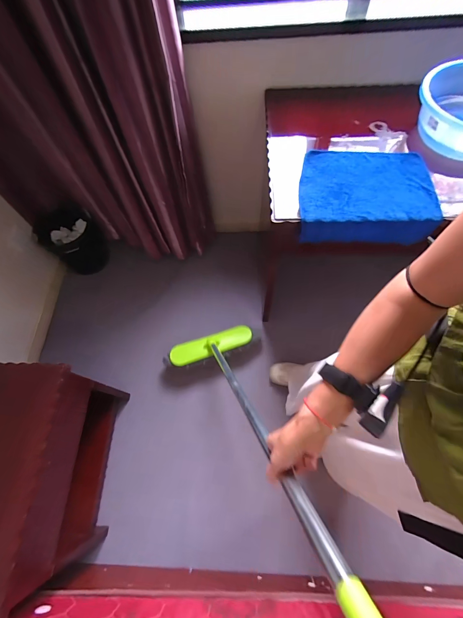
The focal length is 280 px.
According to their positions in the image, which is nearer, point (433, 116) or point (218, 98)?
point (433, 116)

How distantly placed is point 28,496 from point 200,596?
57.2 centimetres

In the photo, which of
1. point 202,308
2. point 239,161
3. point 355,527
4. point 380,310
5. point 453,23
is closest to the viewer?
point 380,310

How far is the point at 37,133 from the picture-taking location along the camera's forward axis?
108.9 cm

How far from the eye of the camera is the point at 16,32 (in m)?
0.772

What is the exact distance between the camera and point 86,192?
51.81 inches

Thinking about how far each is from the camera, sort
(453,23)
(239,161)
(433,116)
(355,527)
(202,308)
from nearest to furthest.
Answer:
(433,116), (453,23), (355,527), (239,161), (202,308)

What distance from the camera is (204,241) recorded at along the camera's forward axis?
1.521 meters

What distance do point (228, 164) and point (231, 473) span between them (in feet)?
4.995

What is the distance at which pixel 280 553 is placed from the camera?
1.051 metres

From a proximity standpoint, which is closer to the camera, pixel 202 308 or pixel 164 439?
pixel 164 439

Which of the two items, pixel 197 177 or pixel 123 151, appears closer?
pixel 123 151

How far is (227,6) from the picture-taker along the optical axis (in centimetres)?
95.1

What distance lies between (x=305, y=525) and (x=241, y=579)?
3.164ft

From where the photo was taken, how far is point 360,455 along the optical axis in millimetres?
600

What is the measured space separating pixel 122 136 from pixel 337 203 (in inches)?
30.47

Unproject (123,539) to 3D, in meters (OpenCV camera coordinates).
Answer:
(-0.411, 0.873, 1.059)

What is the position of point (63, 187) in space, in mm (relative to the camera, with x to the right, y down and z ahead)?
(-796, -574, 1323)

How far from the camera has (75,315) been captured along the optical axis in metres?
1.547

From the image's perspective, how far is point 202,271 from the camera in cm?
163.5

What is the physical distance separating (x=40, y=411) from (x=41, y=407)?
13 mm

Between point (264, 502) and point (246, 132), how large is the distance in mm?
1640

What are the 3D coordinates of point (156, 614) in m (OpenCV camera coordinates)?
(-0.197, 0.807, 0.739)
